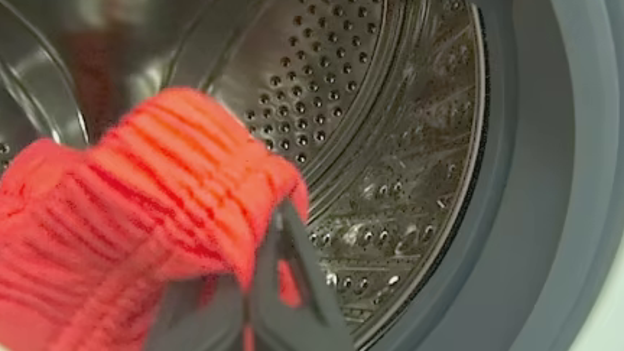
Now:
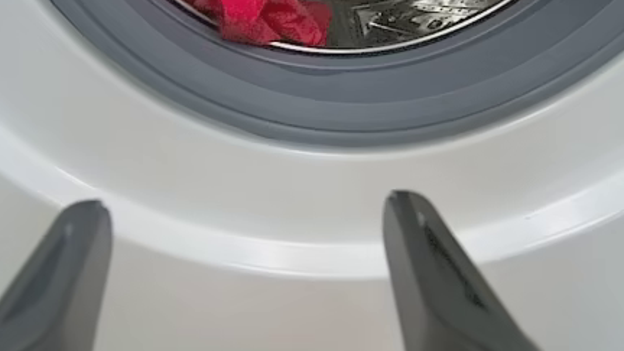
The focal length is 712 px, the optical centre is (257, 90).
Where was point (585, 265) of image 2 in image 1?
out of view
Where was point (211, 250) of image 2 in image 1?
out of view
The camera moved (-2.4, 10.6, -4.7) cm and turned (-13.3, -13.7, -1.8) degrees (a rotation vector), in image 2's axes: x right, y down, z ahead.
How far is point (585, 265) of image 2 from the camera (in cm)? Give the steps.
Same point in image 1: out of view, so can't triangulate
Depth ≈ 38.0 cm
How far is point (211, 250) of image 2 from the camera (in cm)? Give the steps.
Same point in image 1: out of view, so can't triangulate
Depth ≈ 37.5 cm
